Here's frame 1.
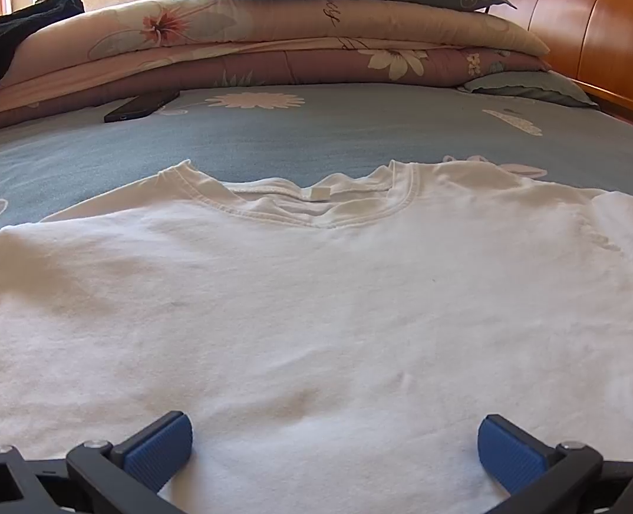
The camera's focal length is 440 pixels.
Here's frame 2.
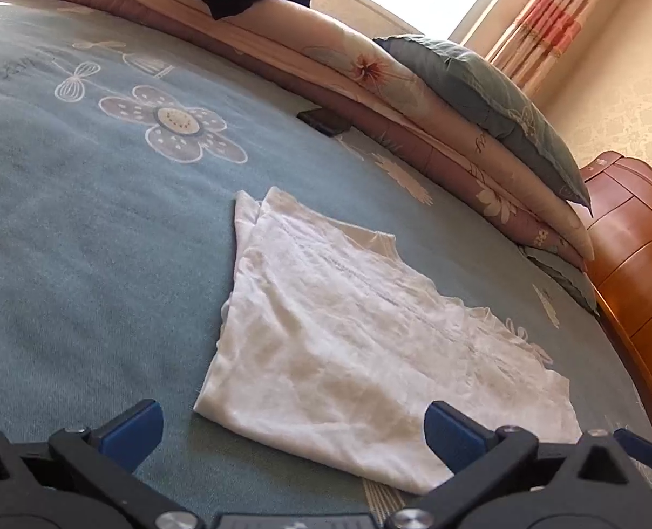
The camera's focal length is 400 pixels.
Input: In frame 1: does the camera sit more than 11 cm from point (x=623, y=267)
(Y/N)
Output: Y
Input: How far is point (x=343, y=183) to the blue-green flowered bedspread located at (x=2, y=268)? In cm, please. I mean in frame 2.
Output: Just about 43.2 cm.
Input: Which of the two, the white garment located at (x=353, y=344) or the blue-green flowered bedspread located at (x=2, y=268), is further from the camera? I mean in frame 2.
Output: My answer is the white garment.
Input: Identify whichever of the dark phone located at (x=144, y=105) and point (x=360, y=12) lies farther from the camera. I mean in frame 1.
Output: Point (x=360, y=12) is the more distant one.
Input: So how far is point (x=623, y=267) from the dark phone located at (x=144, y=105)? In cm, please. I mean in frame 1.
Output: 66.7 cm or so.
